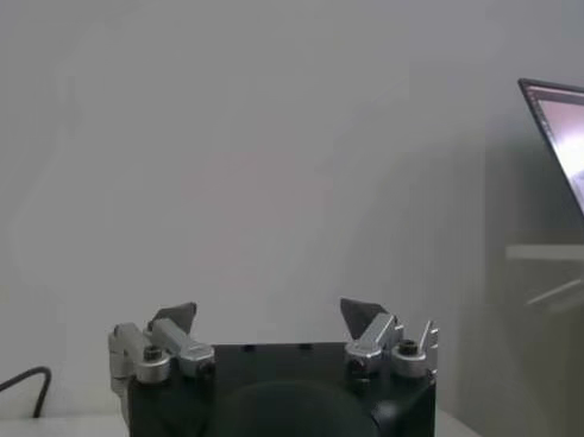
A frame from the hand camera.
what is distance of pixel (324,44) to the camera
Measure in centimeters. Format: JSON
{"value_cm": 57.4}
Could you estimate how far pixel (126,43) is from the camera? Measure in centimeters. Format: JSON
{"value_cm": 50.2}
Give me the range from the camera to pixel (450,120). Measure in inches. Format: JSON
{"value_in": 24.6}
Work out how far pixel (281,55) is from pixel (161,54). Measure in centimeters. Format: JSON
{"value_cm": 16.5}
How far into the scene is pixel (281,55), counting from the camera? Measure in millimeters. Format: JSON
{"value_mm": 556}
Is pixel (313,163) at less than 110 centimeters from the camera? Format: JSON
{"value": true}
